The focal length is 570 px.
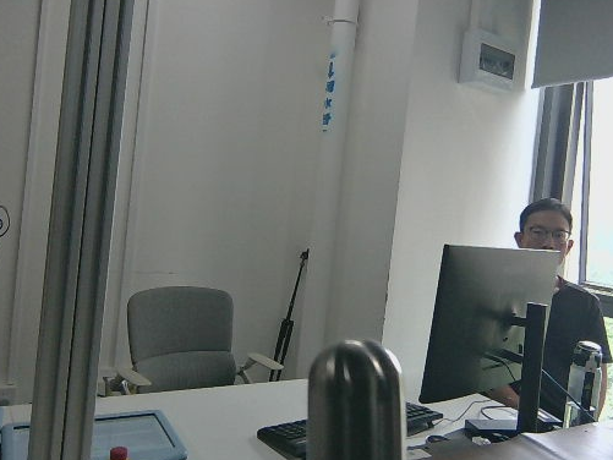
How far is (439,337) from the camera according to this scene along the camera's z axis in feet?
3.640

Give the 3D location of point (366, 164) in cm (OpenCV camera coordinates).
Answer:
(27.9, -30.5, 264.1)

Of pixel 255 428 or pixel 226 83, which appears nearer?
pixel 255 428

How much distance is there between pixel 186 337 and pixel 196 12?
1512 millimetres

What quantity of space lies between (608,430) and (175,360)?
4.873 feet

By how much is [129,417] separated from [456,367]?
2.226ft

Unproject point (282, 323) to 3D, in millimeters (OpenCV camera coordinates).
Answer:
(-130, 500, 3047)

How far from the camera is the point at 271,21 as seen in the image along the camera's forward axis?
288.7 cm

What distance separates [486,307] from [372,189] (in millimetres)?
1429

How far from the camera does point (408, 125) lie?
2.482m

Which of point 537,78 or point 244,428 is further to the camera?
point 537,78

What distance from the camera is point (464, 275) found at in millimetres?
1143

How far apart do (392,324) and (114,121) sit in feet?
6.821

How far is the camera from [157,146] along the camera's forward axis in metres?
2.628

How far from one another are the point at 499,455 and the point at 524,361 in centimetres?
31.0

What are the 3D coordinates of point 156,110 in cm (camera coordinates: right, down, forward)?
(-68.8, -54.6, 261.0)

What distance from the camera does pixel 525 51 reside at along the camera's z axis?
9.459 feet

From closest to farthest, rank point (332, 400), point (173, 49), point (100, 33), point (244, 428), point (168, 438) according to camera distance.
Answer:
point (332, 400), point (100, 33), point (168, 438), point (244, 428), point (173, 49)

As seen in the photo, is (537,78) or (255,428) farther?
(537,78)

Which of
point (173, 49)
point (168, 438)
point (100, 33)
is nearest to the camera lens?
point (100, 33)

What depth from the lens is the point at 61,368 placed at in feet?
2.009

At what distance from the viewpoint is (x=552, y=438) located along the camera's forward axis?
1.082 metres

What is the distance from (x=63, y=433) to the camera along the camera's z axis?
24.43 inches
